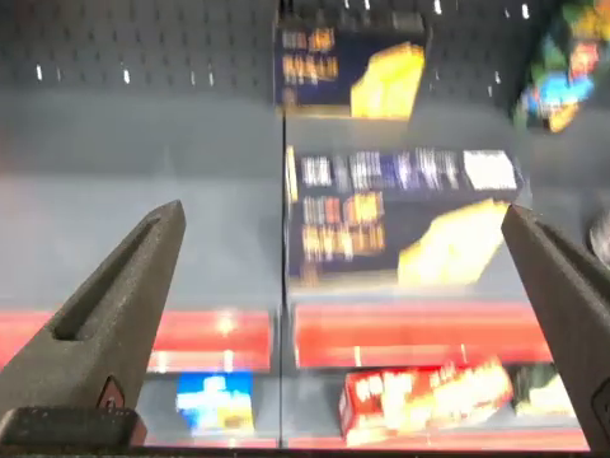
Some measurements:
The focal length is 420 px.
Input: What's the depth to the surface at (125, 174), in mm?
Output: 399 mm
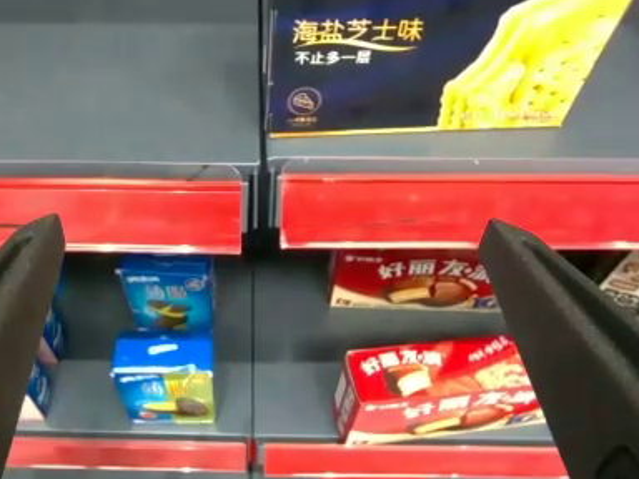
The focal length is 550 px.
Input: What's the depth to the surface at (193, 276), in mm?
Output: 533 mm
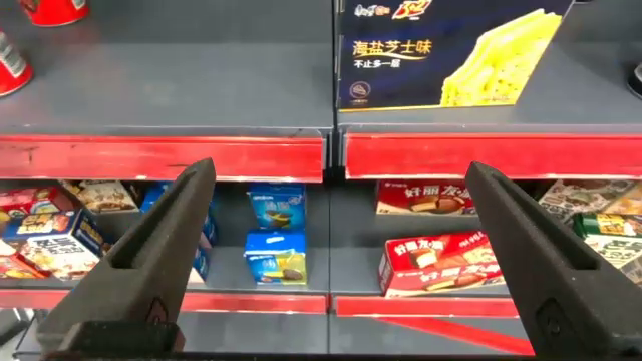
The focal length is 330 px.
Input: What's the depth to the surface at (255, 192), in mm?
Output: 547 mm
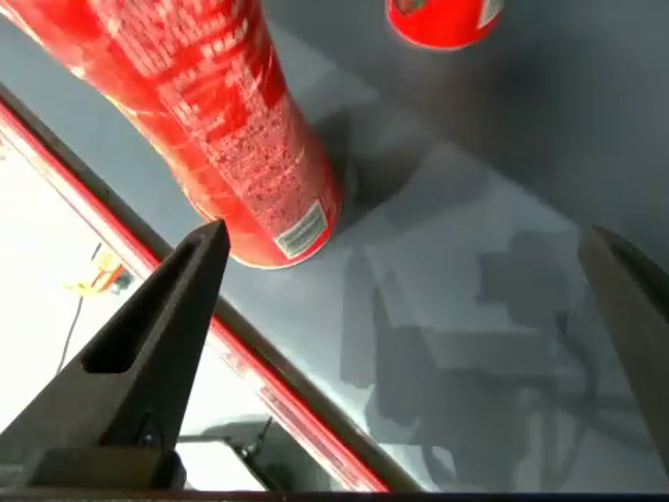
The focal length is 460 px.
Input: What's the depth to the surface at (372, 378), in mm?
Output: 210 mm
